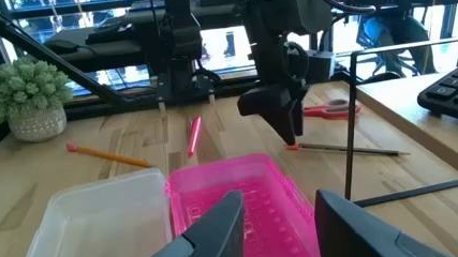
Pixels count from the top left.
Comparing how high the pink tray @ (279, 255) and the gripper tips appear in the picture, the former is lower.
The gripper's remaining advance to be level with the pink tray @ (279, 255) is 0.187 m.
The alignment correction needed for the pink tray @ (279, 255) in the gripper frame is 0.019 m to the right and 0.167 m down.
